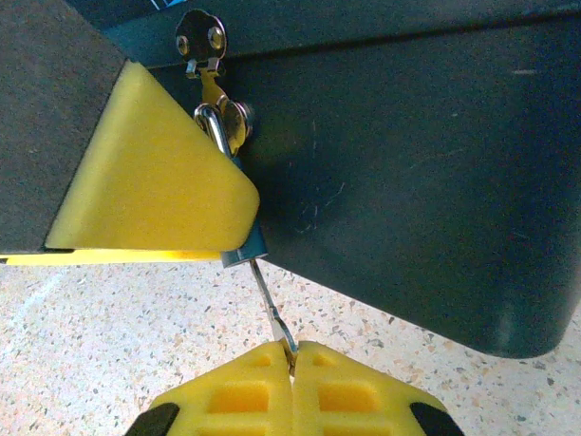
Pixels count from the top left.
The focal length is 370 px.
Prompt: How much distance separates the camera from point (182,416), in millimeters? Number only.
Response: 60

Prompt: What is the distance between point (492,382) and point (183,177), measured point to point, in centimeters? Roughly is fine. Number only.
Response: 13

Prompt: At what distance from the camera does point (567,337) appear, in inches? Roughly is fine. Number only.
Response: 5

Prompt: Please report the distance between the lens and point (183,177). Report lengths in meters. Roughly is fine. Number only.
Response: 0.07

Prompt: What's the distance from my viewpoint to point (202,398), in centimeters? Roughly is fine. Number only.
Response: 7

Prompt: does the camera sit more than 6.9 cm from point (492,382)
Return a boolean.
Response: True

